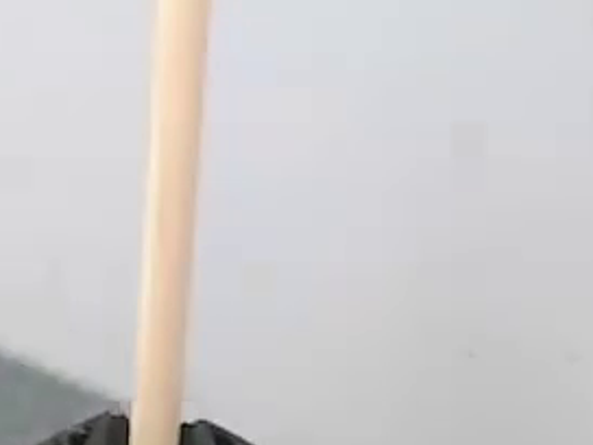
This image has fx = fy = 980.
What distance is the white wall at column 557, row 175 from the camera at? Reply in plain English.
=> Relative to the camera, the white wall at column 557, row 175 sits at a depth of 15.8 inches.
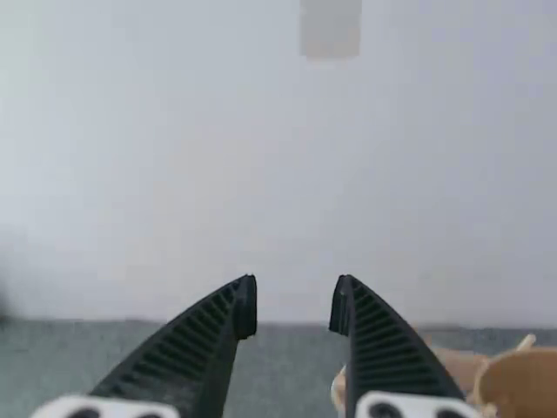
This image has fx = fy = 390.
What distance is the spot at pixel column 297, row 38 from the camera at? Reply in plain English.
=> Relative to the camera, the spot at pixel column 297, row 38 sits at a depth of 14.9 inches.
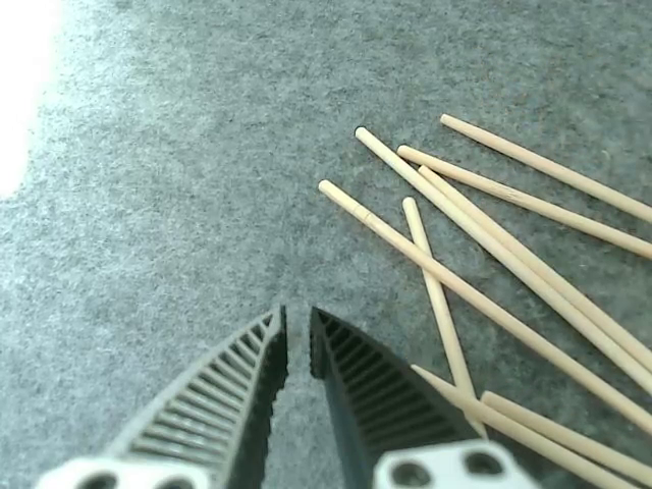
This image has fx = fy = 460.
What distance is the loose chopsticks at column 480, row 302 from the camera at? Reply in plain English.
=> Relative to the camera, the loose chopsticks at column 480, row 302 sits at a depth of 7.0 inches.
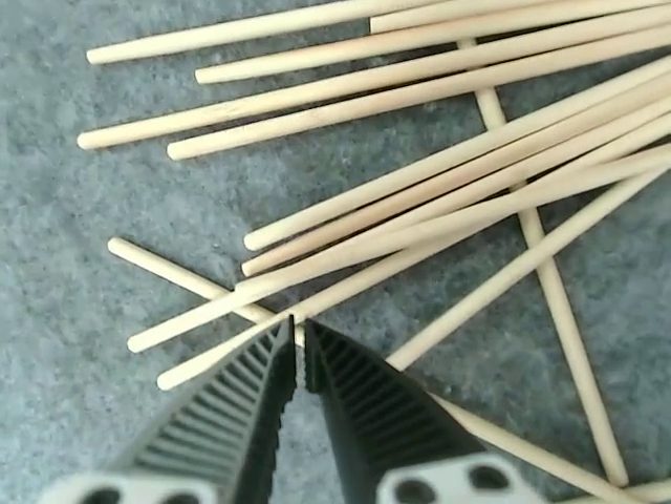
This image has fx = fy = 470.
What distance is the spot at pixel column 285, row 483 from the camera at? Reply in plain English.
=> Relative to the camera, the spot at pixel column 285, row 483 sits at a depth of 6.5 inches.
